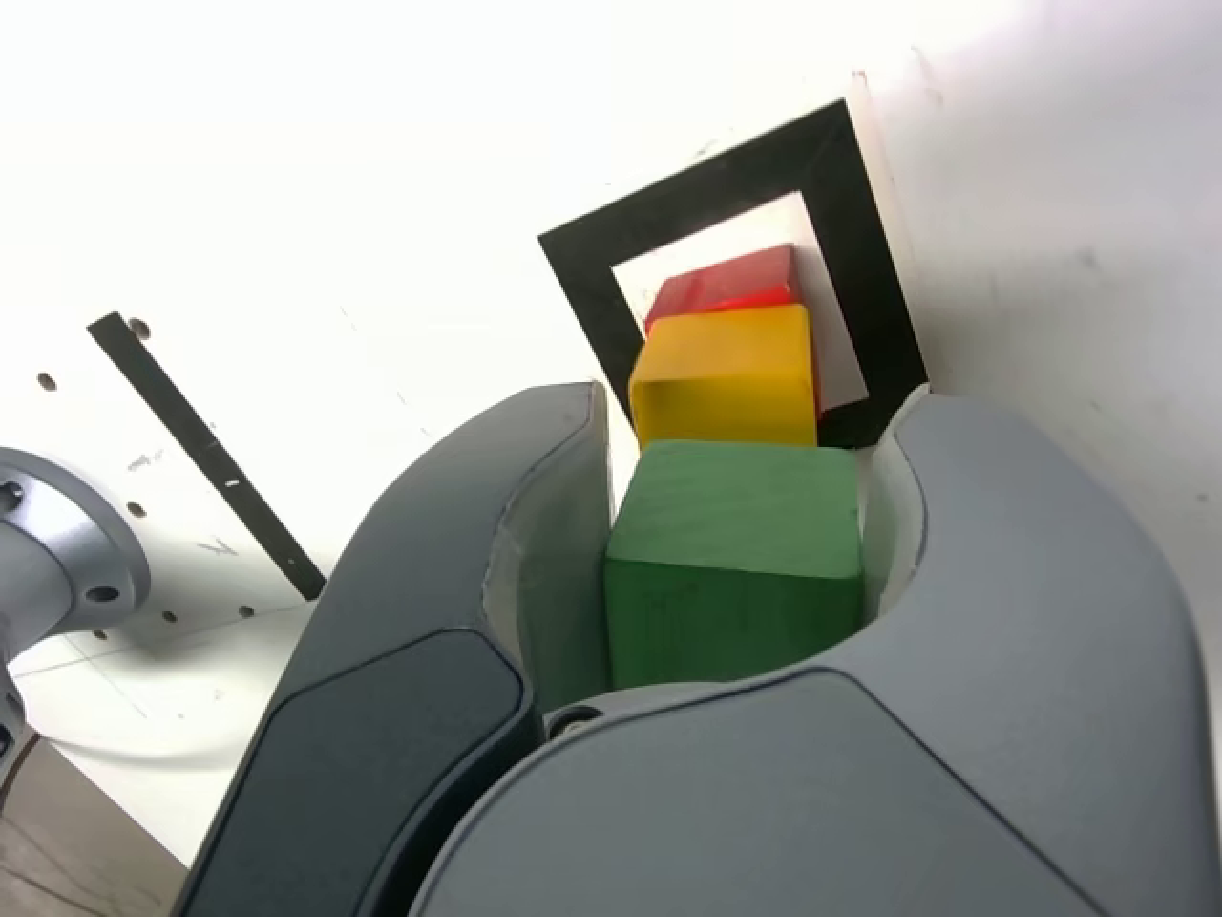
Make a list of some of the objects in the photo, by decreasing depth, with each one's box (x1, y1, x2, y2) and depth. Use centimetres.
1. red block: [645, 245, 806, 332], 20.3 cm
2. yellow block: [630, 304, 817, 447], 16.3 cm

